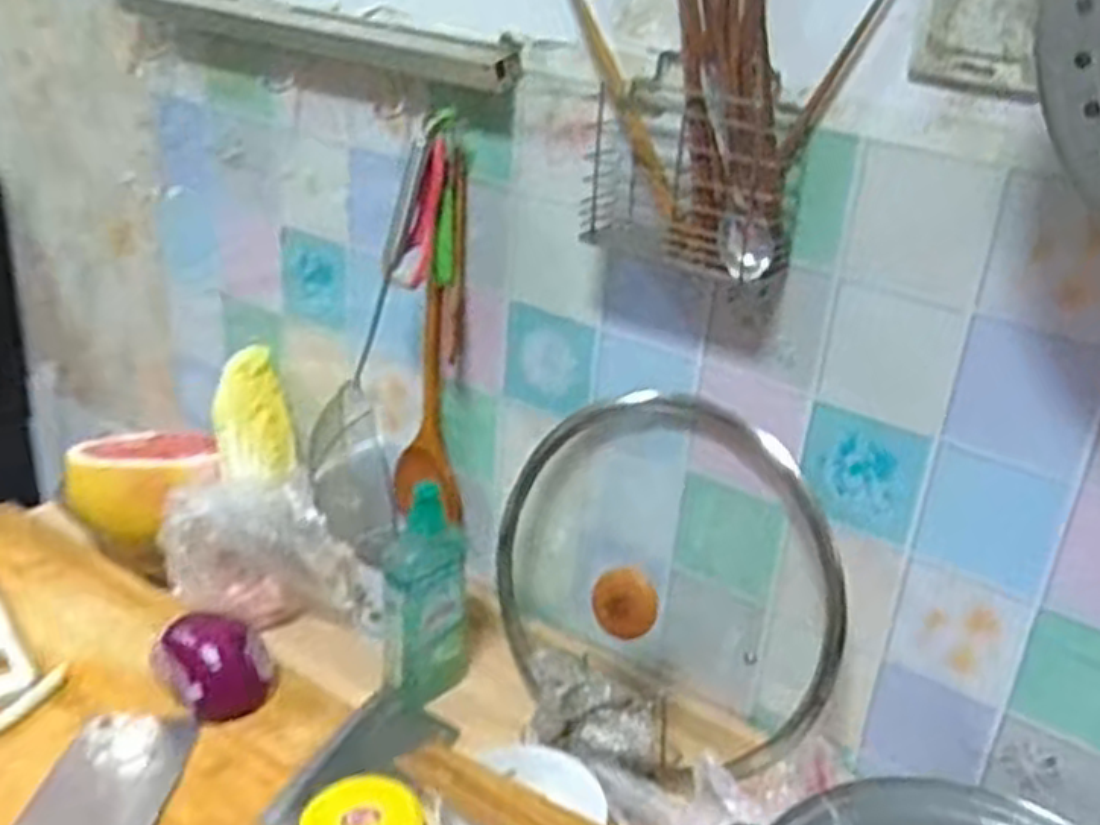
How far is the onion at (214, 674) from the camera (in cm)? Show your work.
Endpoints: (153, 666), (275, 666)
Physical size ≈ 10.6 cm
Size in the image = 275 - 153 = 122 px
Focal length ≈ 1010 px
Depth = focal length × physical size / size in the image = 1010 × 10.6 / 122 = 87.8 cm
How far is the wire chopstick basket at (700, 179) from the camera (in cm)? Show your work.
Endpoints: (675, 51), (675, 264)
Physical size ≈ 15.9 cm
Size in the image = 264 - 51 = 213 px
Depth = focal length × physical size / size in the image = 1010 × 15.9 / 213 = 75.4 cm
